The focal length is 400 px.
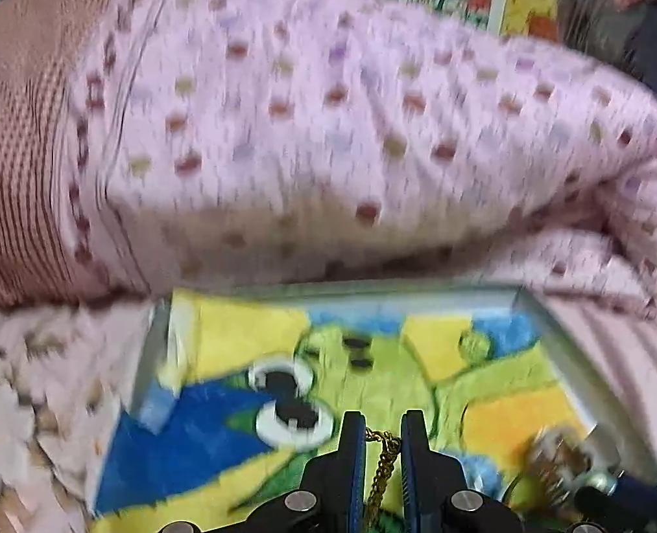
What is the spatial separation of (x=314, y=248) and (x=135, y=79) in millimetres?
217

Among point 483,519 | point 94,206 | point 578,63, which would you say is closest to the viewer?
point 483,519

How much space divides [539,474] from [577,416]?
90 millimetres

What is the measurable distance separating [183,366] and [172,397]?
3.0 centimetres

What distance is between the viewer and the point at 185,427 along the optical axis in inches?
9.69

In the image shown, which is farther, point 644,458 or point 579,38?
point 579,38

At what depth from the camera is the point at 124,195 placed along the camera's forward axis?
258 millimetres

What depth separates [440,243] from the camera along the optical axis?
347 millimetres

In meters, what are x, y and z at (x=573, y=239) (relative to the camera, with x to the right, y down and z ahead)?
(0.276, -0.038, 0.392)

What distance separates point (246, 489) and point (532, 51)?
0.493 m

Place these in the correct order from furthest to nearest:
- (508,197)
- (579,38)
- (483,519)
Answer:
(579,38), (508,197), (483,519)

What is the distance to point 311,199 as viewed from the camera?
28.6cm

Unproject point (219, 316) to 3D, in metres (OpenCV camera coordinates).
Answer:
(-0.088, 0.038, 0.312)

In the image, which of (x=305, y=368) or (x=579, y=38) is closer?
(x=305, y=368)

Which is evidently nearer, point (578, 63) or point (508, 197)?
point (508, 197)

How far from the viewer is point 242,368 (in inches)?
11.77

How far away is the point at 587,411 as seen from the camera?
265 millimetres

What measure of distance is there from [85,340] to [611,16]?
825 mm

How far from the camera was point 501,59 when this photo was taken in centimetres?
33.2

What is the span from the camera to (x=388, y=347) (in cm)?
32.4

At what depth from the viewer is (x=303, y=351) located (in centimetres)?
31.7

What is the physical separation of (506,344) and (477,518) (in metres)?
0.300

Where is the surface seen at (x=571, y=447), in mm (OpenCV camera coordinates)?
(156, 115, 203)
